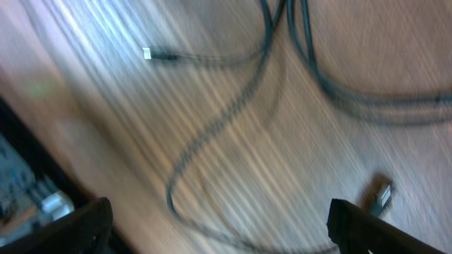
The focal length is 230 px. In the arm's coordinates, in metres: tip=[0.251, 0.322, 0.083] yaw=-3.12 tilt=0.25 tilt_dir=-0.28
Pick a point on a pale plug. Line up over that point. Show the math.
Pale plug: at (147, 52)
Spot straight below the gripper: (252, 129)
Error right in the picture: about -0.087 m
Error up in the picture: about 0.058 m
Picture right, in the arm's axes = (cos(yaw), sin(yaw)) = (cos(-3.12), sin(-3.12)) = (-1.000, -0.022)
Picture up, in the arm's axes = (-sin(yaw), cos(yaw)) = (0.022, -1.000)
Move = error right * picture right + error up * picture up = -0.087 * (-1.000, -0.022) + 0.058 * (0.022, -1.000) = (0.088, -0.056) m
Goal = tip + move = (0.251, 0.322) + (0.088, -0.056) = (0.339, 0.266) m
Distance to move = sqrt(0.088^2 + (-0.056)^2) = 0.104 m
Lined up before the move (within 0.02 m)? 0.104 >= 0.02, so no
